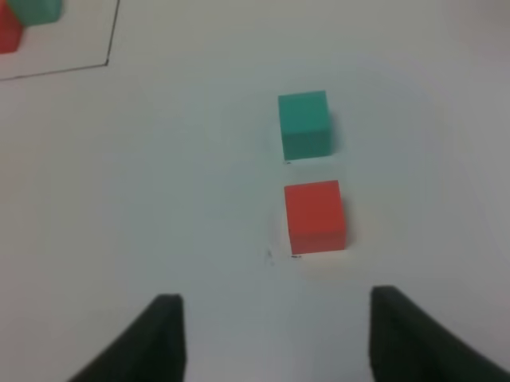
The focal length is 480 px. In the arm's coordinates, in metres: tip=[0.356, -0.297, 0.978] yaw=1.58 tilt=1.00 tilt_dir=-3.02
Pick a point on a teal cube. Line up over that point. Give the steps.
Teal cube: pixel (304, 124)
Going straight down, the gripper lands: below the image
Offset right in the image ≈ 0.015 m
Offset up in the image ≈ 0.214 m
Image right, in the arm's axes = (cos(yaw), sin(yaw)) = (cos(1.58), sin(1.58)) = (-0.009, 1.000)
Image up, in the arm's axes = (-sin(yaw), cos(yaw)) = (-1.000, -0.009)
Move = offset right × image right + offset up × image up = 0.015 × (-0.009, 1.000) + 0.214 × (-1.000, -0.009) = (-0.214, 0.013) m
New position = tip + move = (0.356, -0.297) + (-0.214, 0.013) = (0.142, -0.284) m
Distance to move = √((-0.214)² + 0.013²) = 0.214 m
Lined up already (within 0.02 m)? 0.214 ≥ 0.02, so no
